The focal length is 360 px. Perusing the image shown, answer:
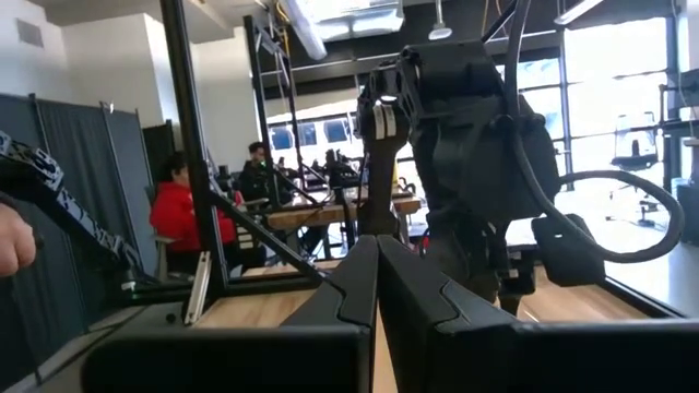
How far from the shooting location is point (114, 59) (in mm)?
3413

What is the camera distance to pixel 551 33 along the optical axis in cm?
403.6

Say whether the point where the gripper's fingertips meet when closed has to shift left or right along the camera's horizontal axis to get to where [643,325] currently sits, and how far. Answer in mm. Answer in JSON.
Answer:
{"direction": "right", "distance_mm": 20}

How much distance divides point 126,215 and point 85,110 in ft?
2.853

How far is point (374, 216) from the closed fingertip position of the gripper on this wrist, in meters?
0.589

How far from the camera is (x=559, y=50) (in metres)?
4.067

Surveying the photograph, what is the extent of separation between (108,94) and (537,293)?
4038 millimetres

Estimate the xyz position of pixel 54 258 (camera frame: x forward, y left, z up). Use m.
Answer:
(2.308, 1.935, -0.432)

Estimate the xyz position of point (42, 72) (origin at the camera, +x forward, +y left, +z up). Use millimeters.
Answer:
(3059, 2670, 1049)

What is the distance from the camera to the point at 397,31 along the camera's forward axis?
14.086 feet

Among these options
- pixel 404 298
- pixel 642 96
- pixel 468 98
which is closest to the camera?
pixel 404 298

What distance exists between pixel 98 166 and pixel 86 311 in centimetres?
107.7

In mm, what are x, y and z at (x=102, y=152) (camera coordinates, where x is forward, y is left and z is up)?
(2776, 1942, 320)

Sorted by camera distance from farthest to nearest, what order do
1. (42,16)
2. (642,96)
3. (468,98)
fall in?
(642,96), (42,16), (468,98)

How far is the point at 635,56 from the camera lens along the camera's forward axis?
3763 millimetres

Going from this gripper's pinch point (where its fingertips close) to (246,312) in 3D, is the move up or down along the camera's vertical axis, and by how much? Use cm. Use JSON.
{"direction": "down", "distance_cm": 21.2}

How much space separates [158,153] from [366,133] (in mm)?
3463

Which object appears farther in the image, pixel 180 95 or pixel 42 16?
pixel 42 16

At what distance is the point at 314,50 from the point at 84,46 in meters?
2.355

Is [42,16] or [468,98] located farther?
[42,16]

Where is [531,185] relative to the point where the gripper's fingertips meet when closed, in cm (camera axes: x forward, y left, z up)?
(10.2, -9.9, 2.3)

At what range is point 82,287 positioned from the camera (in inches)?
98.75

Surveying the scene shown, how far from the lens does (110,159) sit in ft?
9.366

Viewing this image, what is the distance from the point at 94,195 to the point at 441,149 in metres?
3.097

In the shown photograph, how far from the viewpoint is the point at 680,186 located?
2.819 meters

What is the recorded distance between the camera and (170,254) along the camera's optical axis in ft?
7.367

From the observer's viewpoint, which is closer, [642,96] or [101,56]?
[101,56]
